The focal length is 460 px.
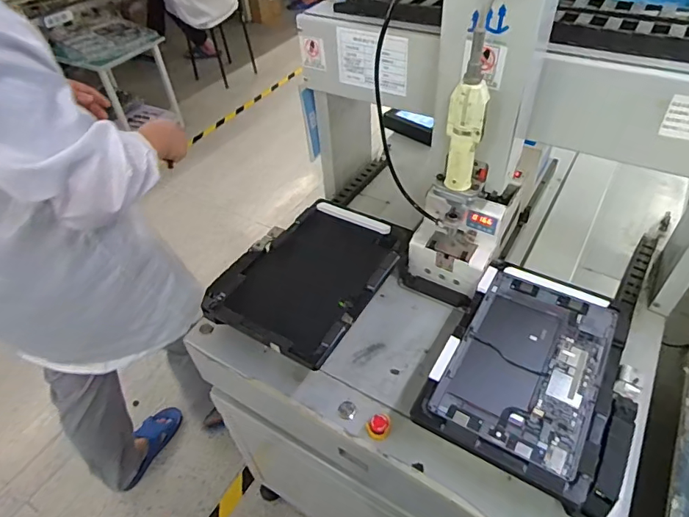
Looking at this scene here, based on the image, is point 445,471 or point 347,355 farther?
point 347,355

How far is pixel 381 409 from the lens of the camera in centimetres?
63.1

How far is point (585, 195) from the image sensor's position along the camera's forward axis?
87.9cm

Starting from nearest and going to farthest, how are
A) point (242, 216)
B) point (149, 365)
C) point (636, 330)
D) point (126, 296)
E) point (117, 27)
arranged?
1. point (636, 330)
2. point (126, 296)
3. point (149, 365)
4. point (242, 216)
5. point (117, 27)

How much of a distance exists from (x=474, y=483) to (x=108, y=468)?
2.875 ft

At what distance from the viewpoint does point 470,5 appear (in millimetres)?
495

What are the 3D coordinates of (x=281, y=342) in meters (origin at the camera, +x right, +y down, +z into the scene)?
(-0.085, 0.114, 0.625)

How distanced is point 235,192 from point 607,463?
1739mm

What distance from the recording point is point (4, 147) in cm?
49.6

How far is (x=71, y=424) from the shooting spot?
95.1 cm

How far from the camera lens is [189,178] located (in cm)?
213.0

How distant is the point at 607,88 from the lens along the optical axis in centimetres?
55.7

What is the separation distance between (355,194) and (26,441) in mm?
1069

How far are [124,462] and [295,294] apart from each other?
707 mm

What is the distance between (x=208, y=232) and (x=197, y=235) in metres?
0.049

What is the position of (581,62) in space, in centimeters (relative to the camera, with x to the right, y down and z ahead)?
(28.3, -23.4, 55.2)

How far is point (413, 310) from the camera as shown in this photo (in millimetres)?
740

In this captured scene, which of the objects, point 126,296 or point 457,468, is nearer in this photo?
point 457,468

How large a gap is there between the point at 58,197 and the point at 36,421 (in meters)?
0.983

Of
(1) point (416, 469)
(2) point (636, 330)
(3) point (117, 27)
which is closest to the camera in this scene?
(1) point (416, 469)

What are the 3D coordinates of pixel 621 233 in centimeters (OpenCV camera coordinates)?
(49.5, -4.5, 82.9)

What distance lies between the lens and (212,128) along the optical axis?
2452mm

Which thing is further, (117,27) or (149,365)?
(117,27)
